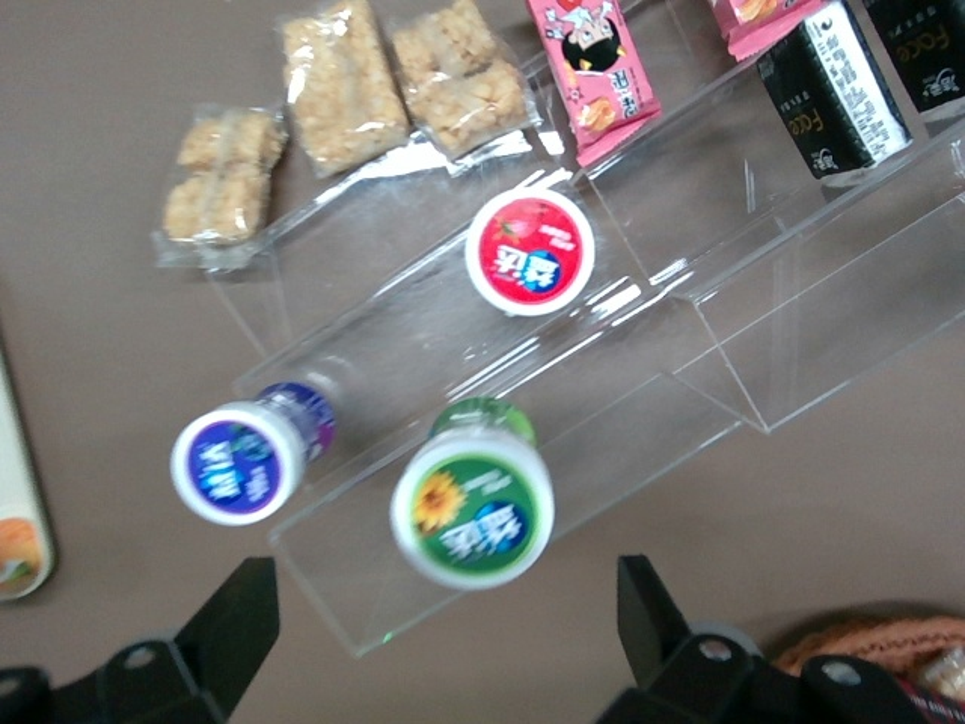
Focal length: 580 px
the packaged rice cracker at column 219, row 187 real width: 0.066 meters.
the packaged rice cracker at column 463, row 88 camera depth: 0.354 meters.
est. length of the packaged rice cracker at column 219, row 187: 0.111 meters.
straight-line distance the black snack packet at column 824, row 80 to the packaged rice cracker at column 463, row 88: 0.196 meters.
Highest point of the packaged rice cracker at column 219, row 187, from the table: 0.048 meters.
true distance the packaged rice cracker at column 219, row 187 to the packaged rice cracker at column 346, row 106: 0.098 meters.
